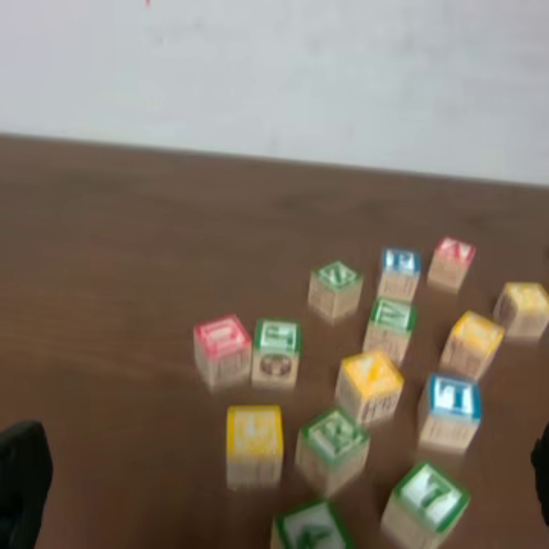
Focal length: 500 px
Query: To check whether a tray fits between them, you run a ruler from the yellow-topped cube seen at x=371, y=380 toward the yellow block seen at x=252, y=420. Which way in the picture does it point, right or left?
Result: left
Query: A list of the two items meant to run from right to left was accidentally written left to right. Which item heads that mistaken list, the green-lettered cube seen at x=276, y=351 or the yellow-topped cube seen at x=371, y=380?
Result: the green-lettered cube
